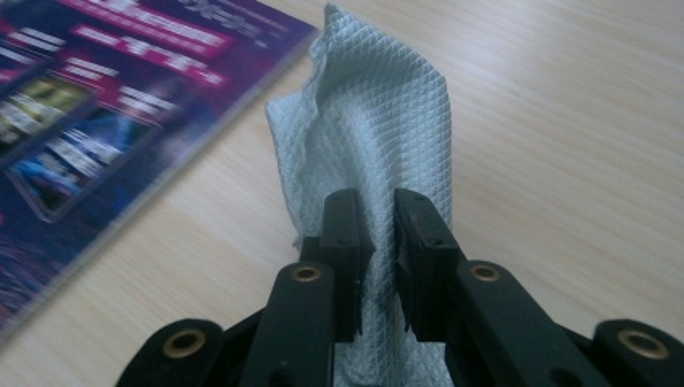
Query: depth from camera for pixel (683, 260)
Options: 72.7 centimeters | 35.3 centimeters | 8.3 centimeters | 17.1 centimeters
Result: 17.1 centimeters
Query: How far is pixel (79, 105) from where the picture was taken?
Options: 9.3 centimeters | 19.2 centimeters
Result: 19.2 centimeters
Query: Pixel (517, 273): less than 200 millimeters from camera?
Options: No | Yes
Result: Yes
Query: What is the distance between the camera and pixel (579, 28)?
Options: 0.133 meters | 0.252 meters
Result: 0.252 meters
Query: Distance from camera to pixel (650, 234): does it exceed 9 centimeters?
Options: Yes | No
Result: Yes
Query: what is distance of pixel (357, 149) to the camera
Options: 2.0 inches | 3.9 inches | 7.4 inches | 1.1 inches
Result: 3.9 inches
